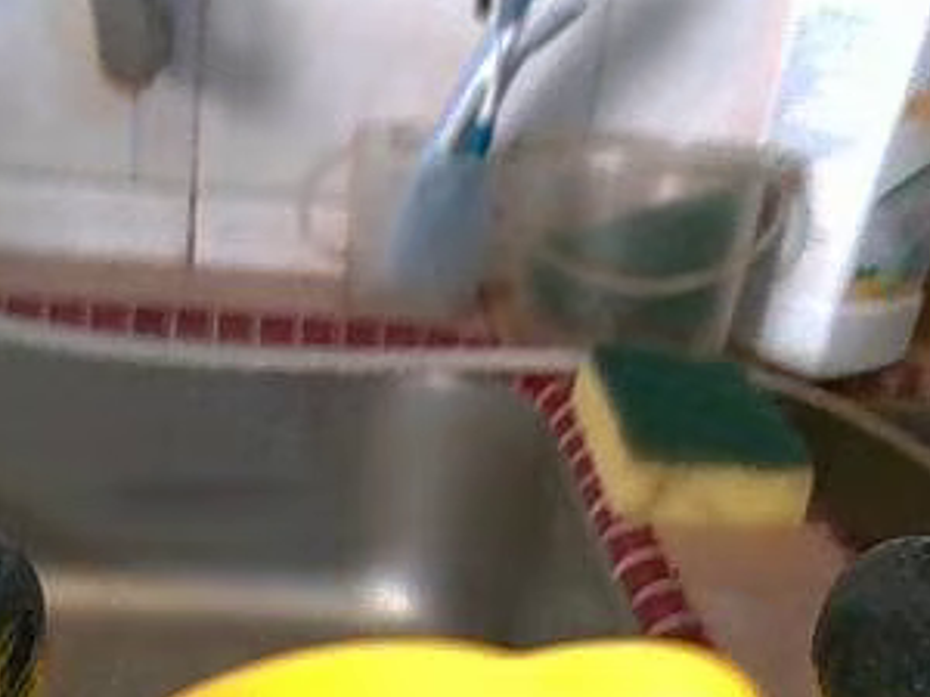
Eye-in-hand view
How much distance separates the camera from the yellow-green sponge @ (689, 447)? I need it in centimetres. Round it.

43 centimetres

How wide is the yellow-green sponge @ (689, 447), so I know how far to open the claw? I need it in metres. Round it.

0.07 metres

